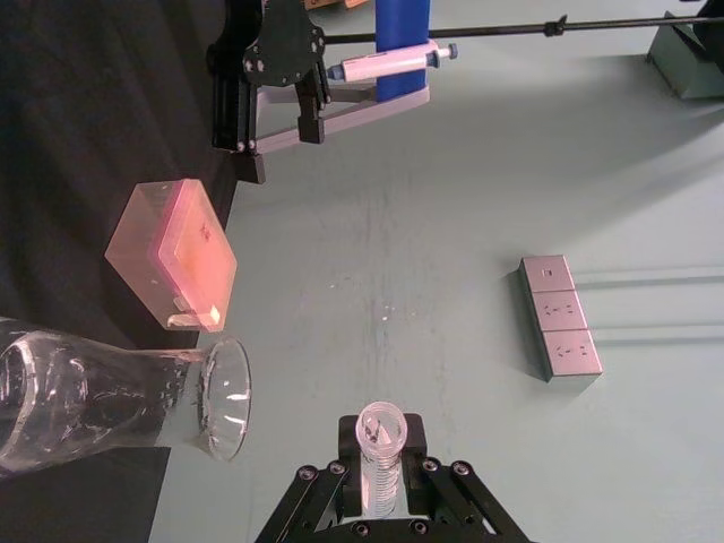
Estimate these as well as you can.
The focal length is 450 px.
(1) distance from camera to the spot at column 598, row 308? Use centimeters. A rough figure will do. Answer in JSON.
Solution: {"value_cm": 87}
(2) Depth comparison between the spot at column 550, row 229 and the spot at column 158, row 487: which is farther? Answer in JSON.
Solution: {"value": "spot at column 550, row 229"}
(3) Between the spot at column 542, row 49 and the spot at column 595, row 298, which is further from where the shot was taken? Answer in JSON.
Solution: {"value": "spot at column 542, row 49"}
